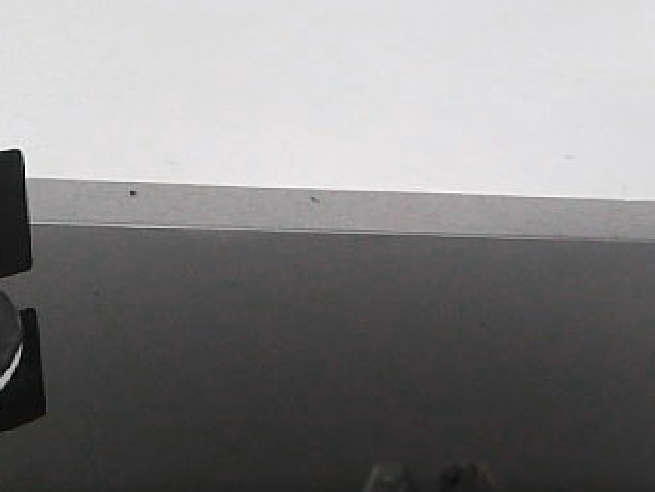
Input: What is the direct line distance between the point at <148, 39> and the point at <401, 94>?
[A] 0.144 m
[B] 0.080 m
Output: A
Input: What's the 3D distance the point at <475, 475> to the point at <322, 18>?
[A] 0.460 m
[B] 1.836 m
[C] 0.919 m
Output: A
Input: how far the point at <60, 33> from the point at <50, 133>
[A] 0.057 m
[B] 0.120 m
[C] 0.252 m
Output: A
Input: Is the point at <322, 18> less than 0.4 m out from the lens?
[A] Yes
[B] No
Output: B
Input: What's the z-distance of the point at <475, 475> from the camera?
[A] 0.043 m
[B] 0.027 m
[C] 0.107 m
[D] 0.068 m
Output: C
